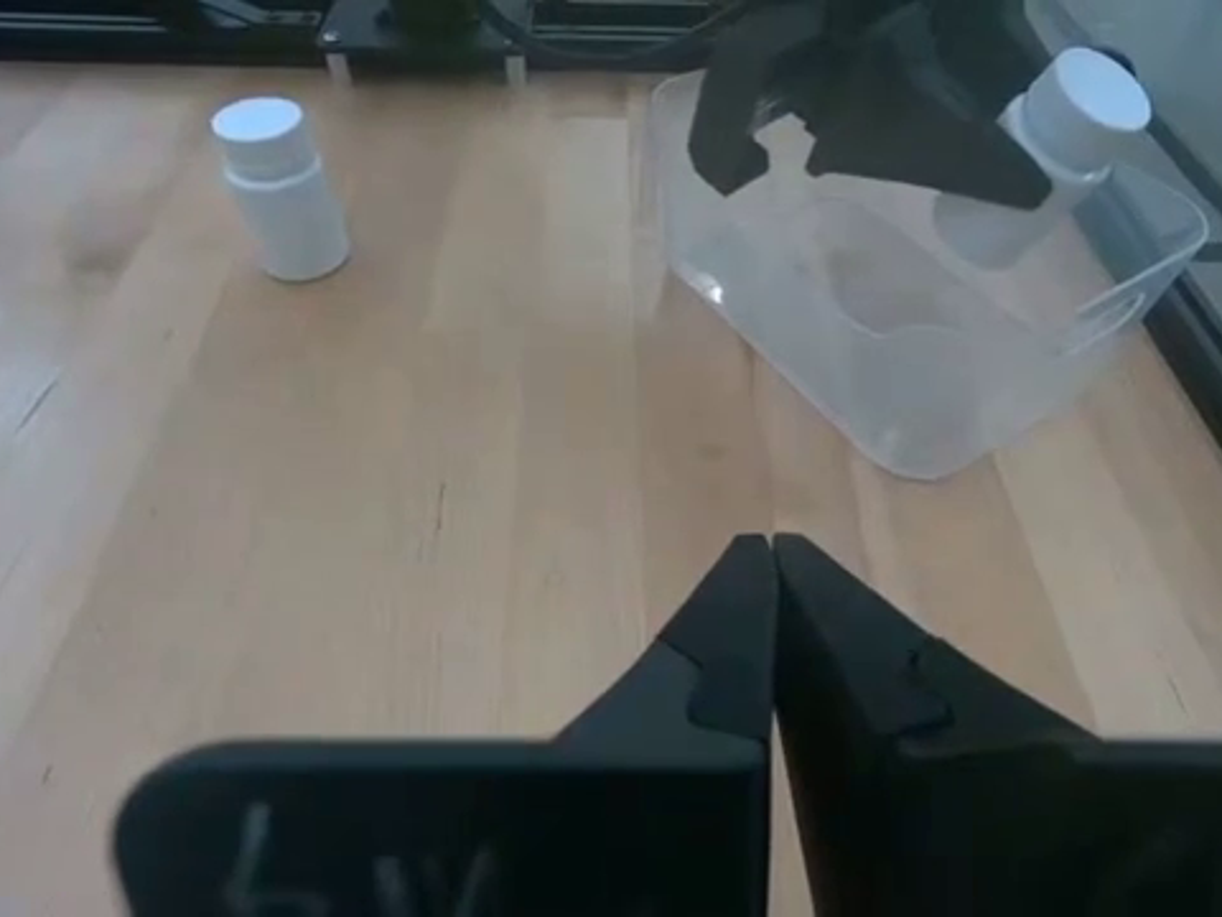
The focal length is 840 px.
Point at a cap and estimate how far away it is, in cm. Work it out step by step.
Pixel: (1085, 110)
Opposite edges: (1046, 72), (1121, 148)
Apparent size = √((1121 - 1046)² + (148 - 72)²) = 107 px
True size ≈ 3.4 cm
Depth = focal length × true size / apparent size = 840 × 3.4 / 107 = 26.7 cm
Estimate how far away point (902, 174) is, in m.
0.287
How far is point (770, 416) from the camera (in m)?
0.344
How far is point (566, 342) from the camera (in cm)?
36.8
